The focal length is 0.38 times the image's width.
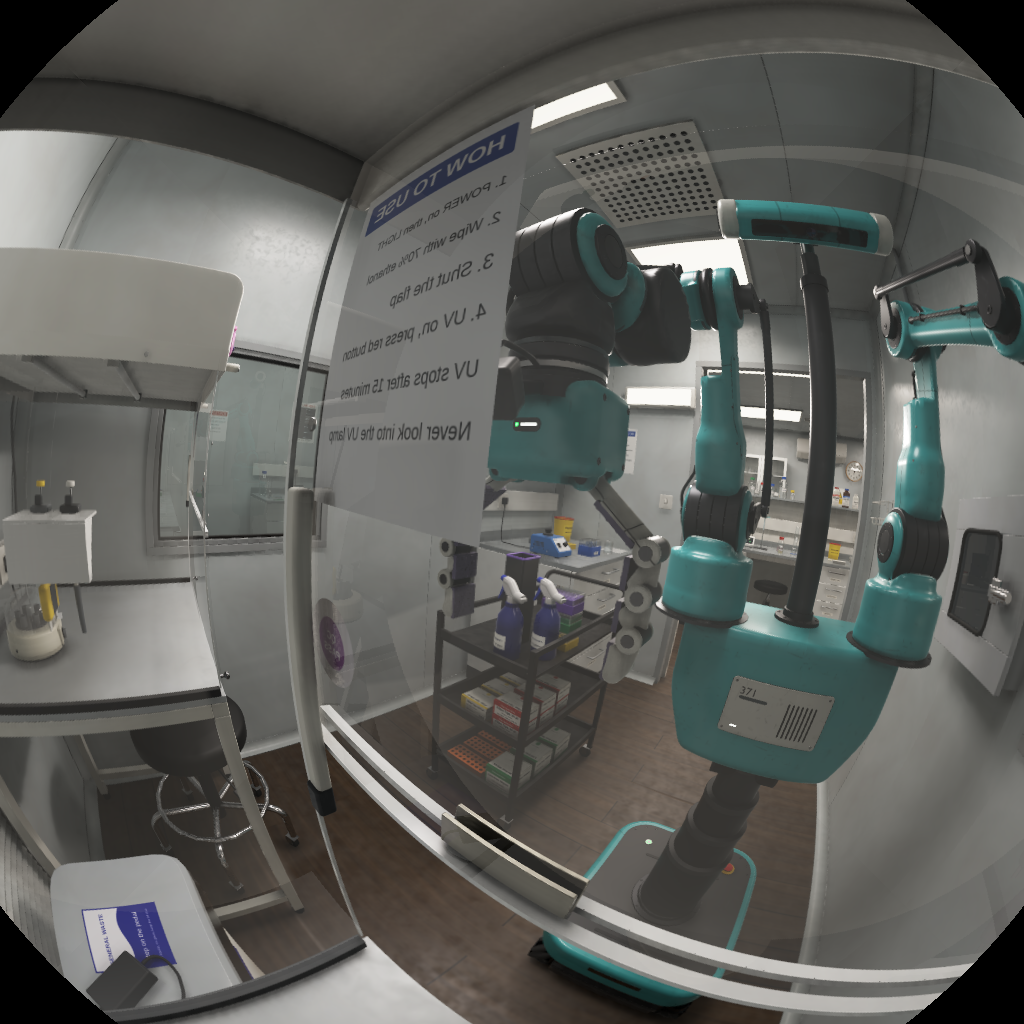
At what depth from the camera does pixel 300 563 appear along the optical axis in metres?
0.12

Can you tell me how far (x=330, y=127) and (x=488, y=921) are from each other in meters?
1.47

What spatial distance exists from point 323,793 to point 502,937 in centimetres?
116.8

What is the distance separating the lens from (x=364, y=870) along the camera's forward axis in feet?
2.60

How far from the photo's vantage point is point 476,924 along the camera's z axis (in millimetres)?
658

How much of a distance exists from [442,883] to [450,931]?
0.619 feet

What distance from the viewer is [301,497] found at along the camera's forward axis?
0.12 meters

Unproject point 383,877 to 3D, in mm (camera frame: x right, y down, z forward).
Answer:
(-399, 1136, 782)

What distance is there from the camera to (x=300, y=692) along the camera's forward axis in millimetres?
126

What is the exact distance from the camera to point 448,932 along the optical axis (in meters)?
0.62

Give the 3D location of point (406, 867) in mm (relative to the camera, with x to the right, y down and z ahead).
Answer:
(-337, 1137, 844)

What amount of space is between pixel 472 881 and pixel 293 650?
104 mm

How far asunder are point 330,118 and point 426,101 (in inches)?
1.77

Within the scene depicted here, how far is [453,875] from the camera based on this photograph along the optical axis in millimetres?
844

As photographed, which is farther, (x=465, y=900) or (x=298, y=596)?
(x=465, y=900)

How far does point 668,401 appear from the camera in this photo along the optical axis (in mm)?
2224

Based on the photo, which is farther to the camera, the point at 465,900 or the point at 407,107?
the point at 465,900

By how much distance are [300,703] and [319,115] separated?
0.830 feet

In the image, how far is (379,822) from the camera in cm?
102.2

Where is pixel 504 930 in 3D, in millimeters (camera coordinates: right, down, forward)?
(-21, 1189, 643)
